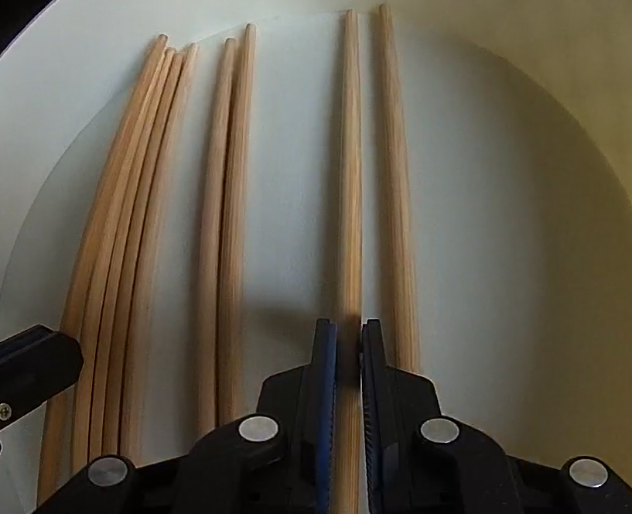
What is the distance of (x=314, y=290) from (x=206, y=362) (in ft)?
0.130

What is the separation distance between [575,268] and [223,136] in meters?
0.124

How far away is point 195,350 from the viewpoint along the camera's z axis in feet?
0.481

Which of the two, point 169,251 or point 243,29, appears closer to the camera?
point 169,251

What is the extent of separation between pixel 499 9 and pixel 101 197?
0.497 feet

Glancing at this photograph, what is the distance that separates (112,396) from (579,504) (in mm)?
139

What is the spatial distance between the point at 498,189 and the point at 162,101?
13.2cm

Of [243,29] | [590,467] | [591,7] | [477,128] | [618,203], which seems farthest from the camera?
[243,29]

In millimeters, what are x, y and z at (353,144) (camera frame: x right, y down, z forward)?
(12, -35, 147)

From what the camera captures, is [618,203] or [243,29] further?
[243,29]

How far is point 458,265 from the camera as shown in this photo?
0.130 metres

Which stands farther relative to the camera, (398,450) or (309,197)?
(309,197)

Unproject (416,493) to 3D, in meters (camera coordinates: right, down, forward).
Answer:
(0.016, 0.038, 0.069)

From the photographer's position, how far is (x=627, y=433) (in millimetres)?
101

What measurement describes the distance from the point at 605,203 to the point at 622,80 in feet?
0.123

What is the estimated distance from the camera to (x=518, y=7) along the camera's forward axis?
11.8cm

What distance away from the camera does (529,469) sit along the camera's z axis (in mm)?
71

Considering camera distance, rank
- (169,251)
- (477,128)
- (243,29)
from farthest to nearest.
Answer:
1. (243,29)
2. (169,251)
3. (477,128)

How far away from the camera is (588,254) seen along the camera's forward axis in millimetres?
118

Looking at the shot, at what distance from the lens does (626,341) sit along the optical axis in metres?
0.108

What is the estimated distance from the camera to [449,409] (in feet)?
0.396

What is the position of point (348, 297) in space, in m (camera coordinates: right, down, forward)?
(0.009, 0.011, 0.133)

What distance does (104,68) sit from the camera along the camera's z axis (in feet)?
0.603
